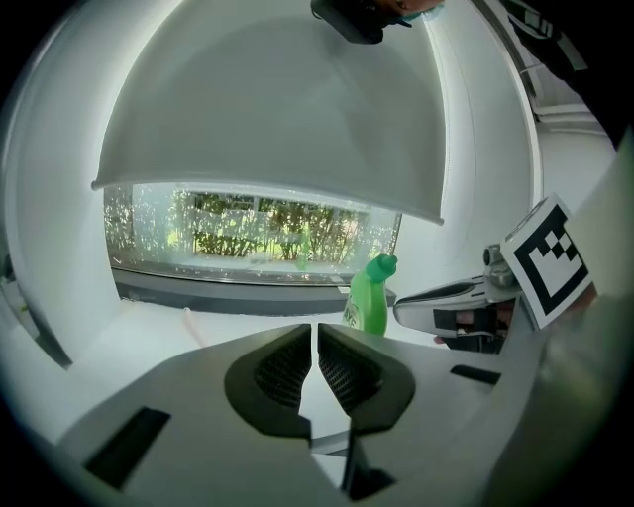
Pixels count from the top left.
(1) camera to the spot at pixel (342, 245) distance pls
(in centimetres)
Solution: Around 51.6 centimetres
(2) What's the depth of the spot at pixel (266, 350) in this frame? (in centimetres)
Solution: Around 6.6 centimetres
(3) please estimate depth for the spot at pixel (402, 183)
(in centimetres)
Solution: Around 25.3 centimetres
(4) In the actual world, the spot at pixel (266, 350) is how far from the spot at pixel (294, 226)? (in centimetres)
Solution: Around 41.7 centimetres
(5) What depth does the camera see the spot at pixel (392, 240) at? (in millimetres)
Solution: Around 518 millimetres
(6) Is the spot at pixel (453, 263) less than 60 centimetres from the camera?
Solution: Yes
